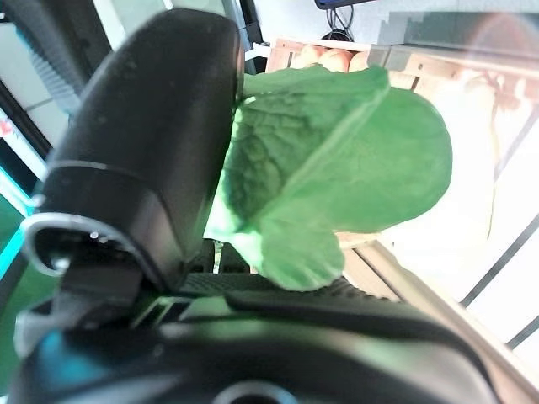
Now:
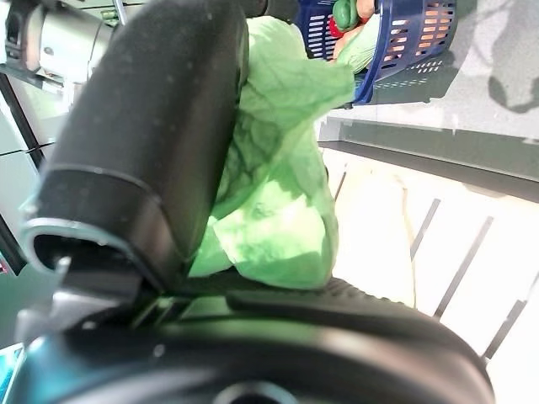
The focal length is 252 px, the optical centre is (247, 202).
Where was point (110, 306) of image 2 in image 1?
moved
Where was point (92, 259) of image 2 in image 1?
on the gripper
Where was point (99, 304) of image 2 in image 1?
moved
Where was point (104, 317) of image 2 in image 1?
on the gripper
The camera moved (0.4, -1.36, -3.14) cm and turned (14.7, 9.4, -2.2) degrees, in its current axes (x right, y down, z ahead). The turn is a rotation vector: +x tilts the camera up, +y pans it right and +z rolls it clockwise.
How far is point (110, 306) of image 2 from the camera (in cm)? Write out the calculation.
Match in image 1: it moved, so can't triangulate
Estimated depth ~ 4.8 cm
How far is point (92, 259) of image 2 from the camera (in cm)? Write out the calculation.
Match in image 1: it moves with the camera, so can't triangulate
Estimated depth ~ 5.0 cm
